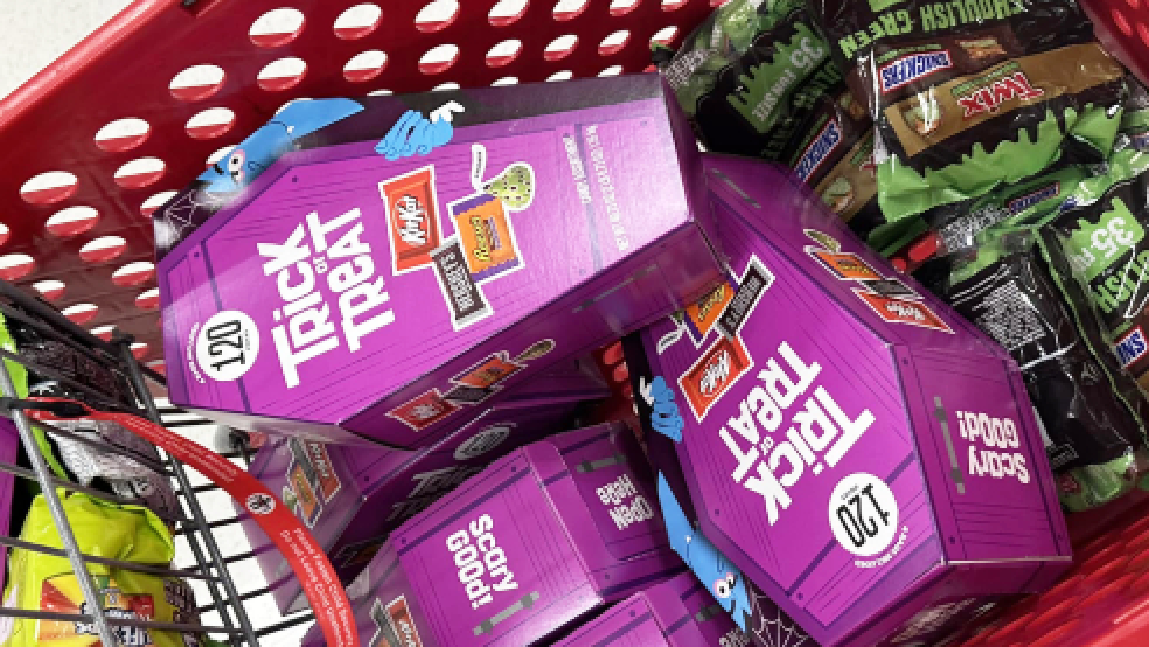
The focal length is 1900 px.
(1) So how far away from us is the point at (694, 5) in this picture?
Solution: Approximately 161 centimetres
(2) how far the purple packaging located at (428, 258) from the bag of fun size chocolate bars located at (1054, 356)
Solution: Approximately 48 centimetres
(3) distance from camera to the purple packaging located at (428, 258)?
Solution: Approximately 135 centimetres
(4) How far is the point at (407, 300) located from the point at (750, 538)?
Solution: Approximately 30 centimetres
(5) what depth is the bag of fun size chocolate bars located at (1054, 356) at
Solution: Approximately 142 centimetres
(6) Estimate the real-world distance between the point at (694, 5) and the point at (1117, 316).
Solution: Approximately 44 centimetres
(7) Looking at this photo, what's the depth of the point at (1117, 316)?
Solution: Approximately 145 centimetres
